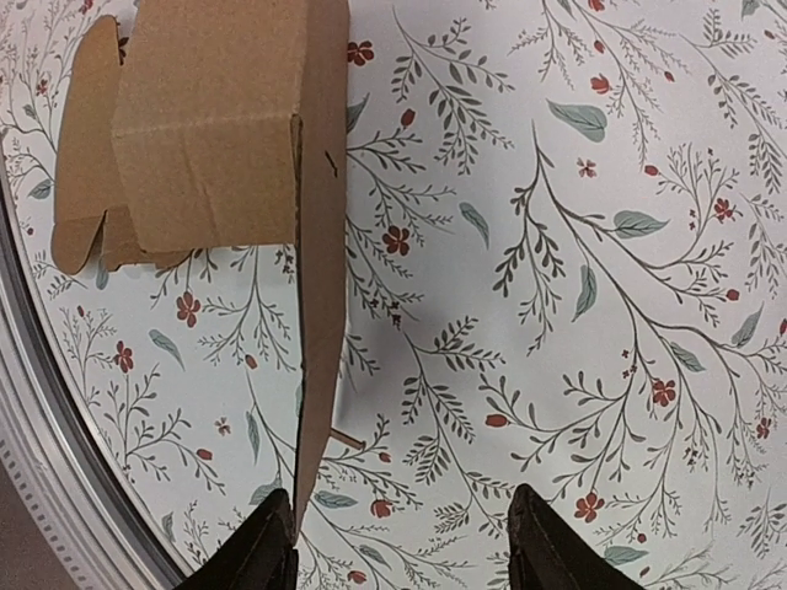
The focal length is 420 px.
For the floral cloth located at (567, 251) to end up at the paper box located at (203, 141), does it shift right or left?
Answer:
Left.
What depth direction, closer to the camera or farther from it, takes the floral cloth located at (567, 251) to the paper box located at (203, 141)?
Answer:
Closer.
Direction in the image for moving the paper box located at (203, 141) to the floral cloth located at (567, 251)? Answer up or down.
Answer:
Down.
